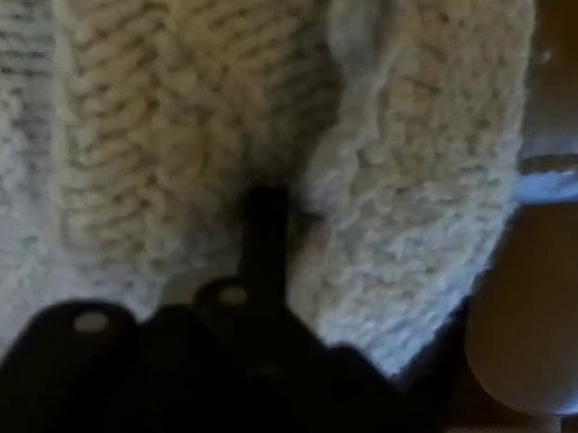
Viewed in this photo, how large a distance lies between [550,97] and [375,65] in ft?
0.345

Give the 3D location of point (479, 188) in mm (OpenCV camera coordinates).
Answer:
(35, -5, 164)

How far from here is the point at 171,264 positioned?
0.170 meters

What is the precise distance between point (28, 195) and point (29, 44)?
0.031m

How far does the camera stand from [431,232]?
166 mm

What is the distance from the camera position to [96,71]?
15.1cm

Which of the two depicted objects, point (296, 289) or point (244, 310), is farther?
point (296, 289)

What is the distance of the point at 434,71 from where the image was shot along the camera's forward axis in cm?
15.2

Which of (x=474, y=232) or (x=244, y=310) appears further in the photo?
(x=474, y=232)

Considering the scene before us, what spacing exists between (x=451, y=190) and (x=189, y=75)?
52 millimetres

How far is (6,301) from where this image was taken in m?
0.193

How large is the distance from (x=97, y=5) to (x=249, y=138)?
36 mm

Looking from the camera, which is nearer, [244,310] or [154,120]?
[244,310]

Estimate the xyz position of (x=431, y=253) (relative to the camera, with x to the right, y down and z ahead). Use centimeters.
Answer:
(2.7, 0.7, 16.9)

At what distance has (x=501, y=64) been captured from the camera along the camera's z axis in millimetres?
154

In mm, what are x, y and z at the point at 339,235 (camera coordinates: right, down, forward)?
(9, 3, 161)

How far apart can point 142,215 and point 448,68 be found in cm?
6.1

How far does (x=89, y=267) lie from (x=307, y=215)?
0.042 metres

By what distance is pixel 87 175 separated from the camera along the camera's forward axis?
15.8cm

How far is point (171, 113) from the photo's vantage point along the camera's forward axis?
0.513 ft

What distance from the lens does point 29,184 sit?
17.3 cm
